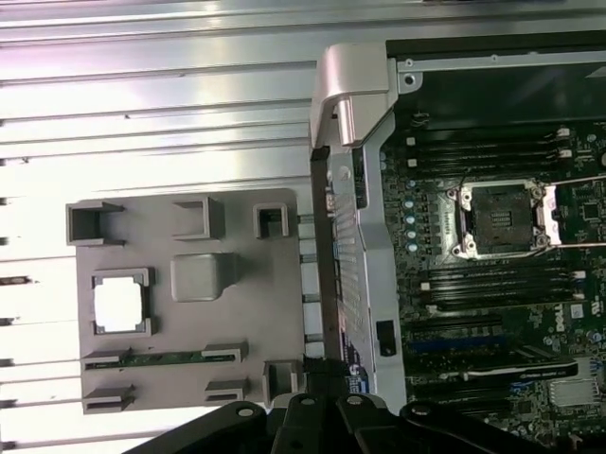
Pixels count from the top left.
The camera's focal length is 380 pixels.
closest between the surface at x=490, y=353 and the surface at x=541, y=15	the surface at x=490, y=353
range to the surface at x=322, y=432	97 millimetres
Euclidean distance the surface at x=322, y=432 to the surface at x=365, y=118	169 millimetres
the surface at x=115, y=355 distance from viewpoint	344 millimetres
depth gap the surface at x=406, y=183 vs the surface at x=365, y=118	146 millimetres
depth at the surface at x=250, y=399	363 millimetres
